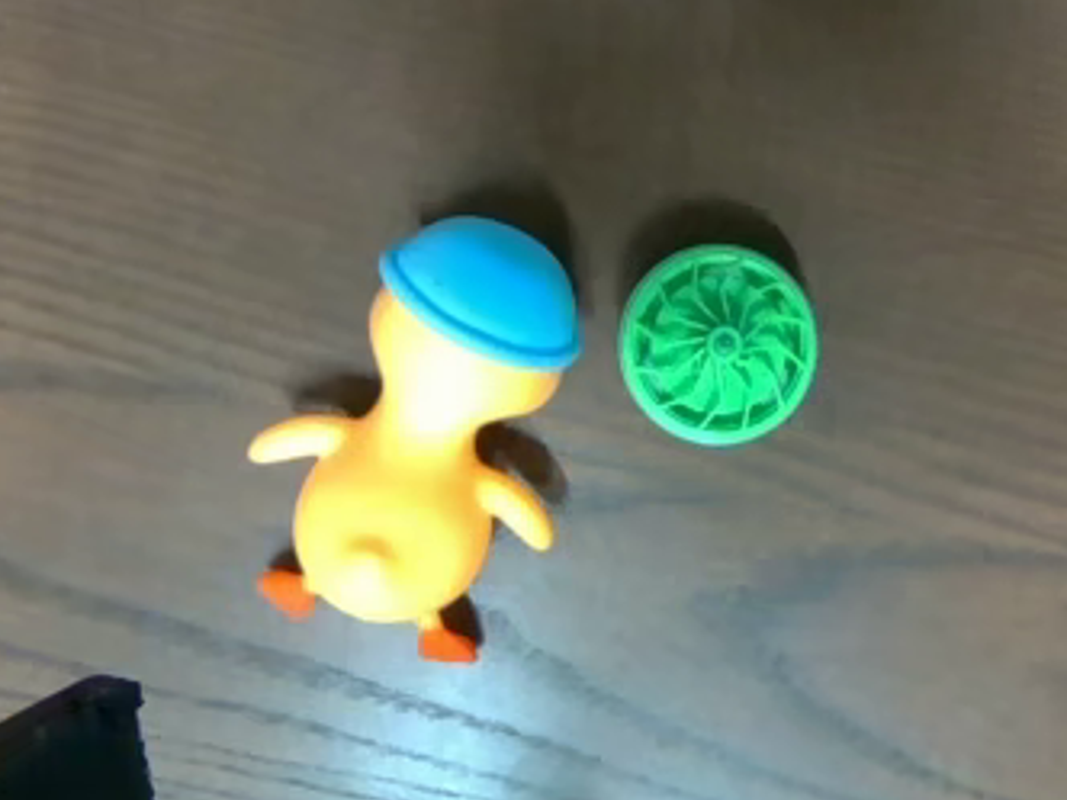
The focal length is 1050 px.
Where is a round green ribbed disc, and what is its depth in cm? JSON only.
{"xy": [721, 319], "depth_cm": 26.9}
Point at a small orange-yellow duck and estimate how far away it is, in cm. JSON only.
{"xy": [406, 499], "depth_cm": 25.3}
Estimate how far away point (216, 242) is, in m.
0.290
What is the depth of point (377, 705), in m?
0.294
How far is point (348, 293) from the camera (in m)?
0.291
